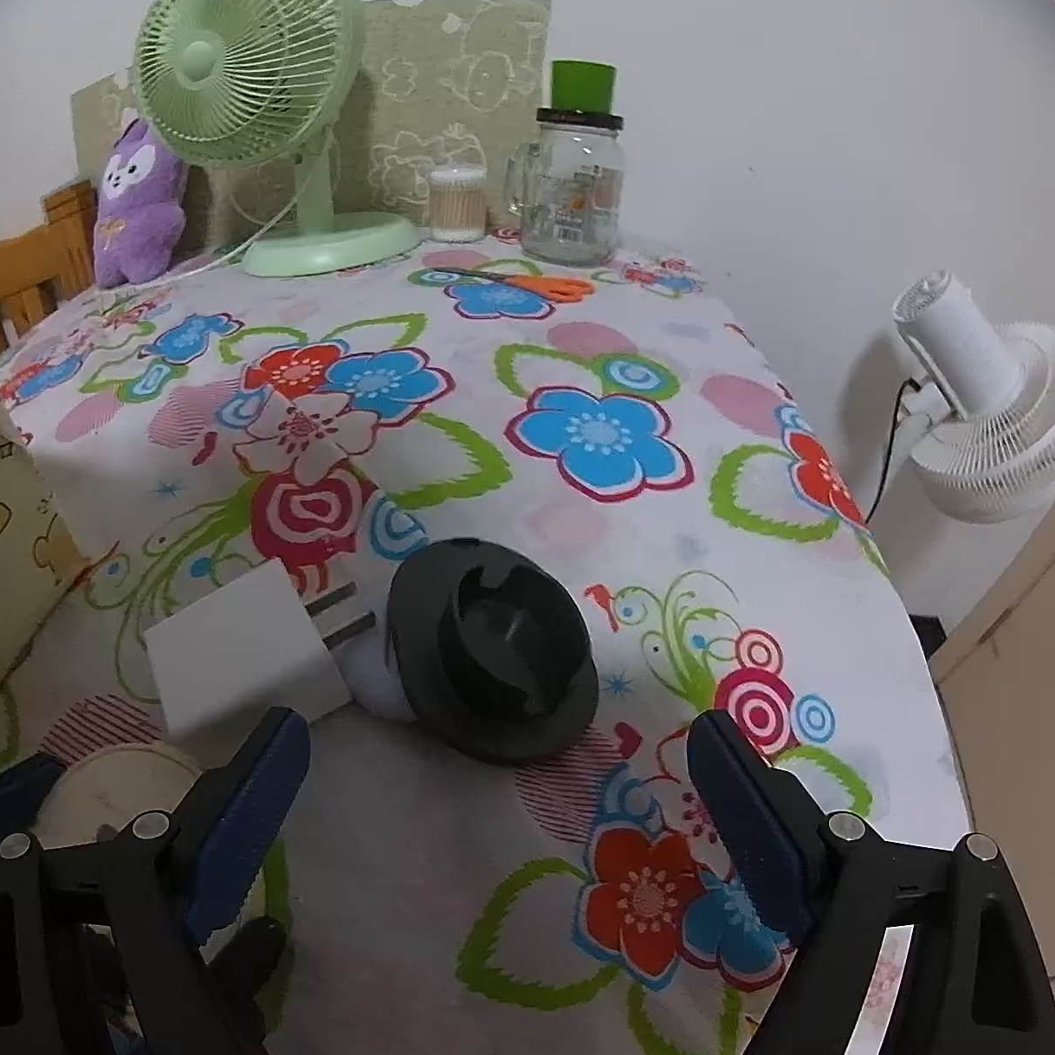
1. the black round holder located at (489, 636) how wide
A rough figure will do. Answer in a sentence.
A grasp on the black round holder located at (489, 636) requires a jaw opening of about 2 inches.
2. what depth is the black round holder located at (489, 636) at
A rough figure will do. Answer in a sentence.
From where the picture was taken, the black round holder located at (489, 636) is about 5 inches away.
